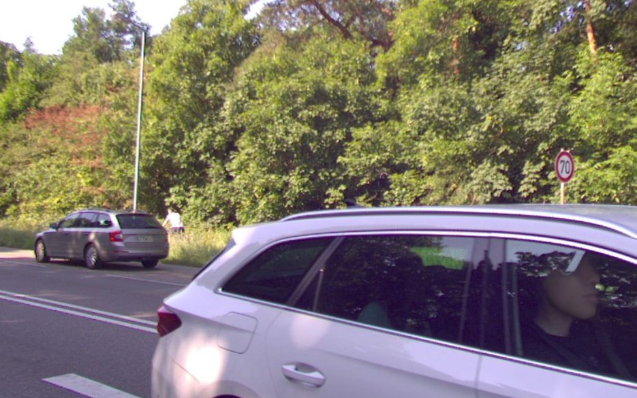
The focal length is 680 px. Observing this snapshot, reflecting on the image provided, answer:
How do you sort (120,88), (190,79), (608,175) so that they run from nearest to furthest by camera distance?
(608,175)
(190,79)
(120,88)

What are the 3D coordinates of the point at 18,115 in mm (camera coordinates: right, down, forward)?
(-18292, -4962, 42716)

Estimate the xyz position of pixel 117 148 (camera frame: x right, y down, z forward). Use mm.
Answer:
(-9148, -2250, 31729)

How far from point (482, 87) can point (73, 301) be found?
1490 cm

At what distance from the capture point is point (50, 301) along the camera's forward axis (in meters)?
10.4

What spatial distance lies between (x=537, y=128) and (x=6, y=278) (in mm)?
12536

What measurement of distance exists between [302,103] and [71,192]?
544 inches

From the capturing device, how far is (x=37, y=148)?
135 feet

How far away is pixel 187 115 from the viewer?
32151mm

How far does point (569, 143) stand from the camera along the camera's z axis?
20541 mm

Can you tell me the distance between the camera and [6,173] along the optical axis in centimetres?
4098

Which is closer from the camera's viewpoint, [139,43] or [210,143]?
[210,143]

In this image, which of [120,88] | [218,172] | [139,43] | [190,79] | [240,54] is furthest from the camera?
[139,43]

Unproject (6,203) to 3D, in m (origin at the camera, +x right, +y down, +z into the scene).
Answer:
(-17.56, 0.19, 39.65)

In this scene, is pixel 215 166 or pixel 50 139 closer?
pixel 215 166

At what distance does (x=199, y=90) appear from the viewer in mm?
30402

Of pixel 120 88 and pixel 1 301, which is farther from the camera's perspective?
pixel 120 88

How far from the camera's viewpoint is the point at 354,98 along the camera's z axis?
24.5 m

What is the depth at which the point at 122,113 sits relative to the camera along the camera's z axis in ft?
106

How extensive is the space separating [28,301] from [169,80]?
67.2 feet

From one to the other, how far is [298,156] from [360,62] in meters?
4.35

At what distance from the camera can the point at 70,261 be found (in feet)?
57.5

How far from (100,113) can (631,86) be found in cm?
2570
